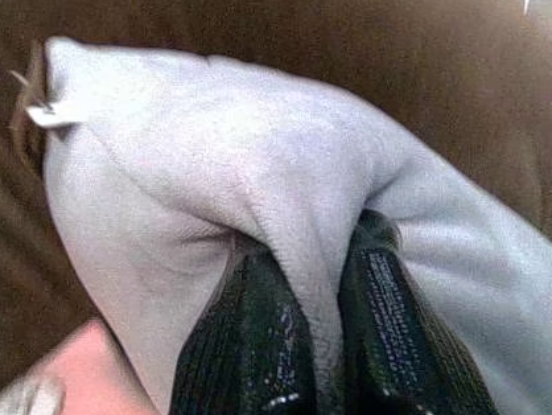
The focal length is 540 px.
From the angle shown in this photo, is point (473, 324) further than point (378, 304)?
Yes

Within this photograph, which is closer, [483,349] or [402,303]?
[402,303]

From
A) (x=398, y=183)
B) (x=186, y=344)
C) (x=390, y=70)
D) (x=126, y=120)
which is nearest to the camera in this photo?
(x=186, y=344)

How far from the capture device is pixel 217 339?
0.066 metres

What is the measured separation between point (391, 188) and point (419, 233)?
1.1cm

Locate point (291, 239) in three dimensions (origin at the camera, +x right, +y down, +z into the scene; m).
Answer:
(0.002, 0.004, 0.072)

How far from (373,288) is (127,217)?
75 millimetres

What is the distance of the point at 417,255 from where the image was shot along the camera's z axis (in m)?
0.103

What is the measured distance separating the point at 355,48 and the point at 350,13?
0.079 ft

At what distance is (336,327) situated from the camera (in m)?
0.071

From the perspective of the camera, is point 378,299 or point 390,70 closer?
point 378,299

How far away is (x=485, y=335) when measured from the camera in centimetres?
10.7

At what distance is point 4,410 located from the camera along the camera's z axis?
1.360 ft

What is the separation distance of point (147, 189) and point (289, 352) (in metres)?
0.062

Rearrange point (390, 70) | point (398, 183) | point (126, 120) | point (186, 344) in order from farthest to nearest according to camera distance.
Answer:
point (390, 70)
point (126, 120)
point (398, 183)
point (186, 344)

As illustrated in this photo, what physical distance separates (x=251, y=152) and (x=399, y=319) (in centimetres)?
3.1

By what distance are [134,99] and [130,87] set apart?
0.051 ft

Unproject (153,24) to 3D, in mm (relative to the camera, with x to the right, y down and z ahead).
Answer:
(-100, -150, 432)

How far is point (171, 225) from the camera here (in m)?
0.109

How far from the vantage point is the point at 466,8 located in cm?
35.8

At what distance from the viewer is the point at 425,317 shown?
6.8 centimetres

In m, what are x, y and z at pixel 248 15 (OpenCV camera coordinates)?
(-0.021, -0.149, 0.410)

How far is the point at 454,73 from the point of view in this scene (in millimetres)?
366
